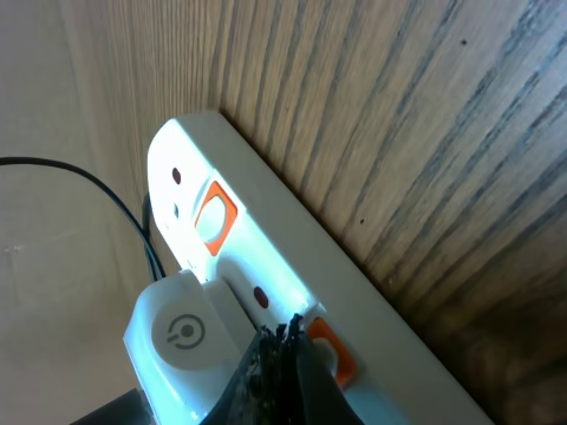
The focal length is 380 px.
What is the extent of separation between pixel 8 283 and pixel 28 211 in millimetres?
145

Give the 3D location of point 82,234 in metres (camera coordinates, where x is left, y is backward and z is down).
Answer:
(0.283, -0.542, 0.031)

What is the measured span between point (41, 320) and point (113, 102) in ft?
1.720

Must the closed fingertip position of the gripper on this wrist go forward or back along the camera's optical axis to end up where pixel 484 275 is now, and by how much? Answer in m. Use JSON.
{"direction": "back", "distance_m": 0.018}

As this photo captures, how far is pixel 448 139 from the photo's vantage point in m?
0.074

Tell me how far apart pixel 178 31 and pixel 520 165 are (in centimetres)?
14.1

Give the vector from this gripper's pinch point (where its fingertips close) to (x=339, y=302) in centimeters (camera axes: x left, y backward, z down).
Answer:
(-1.3, -0.3, -1.1)

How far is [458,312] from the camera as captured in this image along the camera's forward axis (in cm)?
8.6

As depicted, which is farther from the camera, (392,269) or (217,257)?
(217,257)

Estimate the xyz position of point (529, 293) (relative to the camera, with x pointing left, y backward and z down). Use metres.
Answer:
(-0.046, -0.071, 0.015)

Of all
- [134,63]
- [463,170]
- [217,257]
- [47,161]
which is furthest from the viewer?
[47,161]

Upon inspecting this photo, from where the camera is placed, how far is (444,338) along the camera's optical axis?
92 millimetres

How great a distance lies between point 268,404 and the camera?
6.1 cm

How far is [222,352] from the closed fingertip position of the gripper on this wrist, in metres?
0.018

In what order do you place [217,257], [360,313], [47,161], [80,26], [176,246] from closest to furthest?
[360,313]
[217,257]
[176,246]
[80,26]
[47,161]

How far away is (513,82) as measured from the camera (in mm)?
62

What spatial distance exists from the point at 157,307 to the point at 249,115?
0.069 meters

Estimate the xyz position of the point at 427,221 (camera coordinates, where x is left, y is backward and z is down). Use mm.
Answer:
(-32, -85, 2)

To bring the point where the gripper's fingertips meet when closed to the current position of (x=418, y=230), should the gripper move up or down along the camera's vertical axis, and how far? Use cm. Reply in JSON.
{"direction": "up", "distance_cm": 3.0}

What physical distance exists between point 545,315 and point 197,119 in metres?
0.117

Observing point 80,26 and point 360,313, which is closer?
point 360,313

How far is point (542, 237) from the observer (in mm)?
66

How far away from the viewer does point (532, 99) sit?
60mm

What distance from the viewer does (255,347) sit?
0.081 meters

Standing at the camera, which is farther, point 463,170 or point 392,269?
point 392,269

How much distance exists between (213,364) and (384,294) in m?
0.049

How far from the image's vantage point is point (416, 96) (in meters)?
0.077
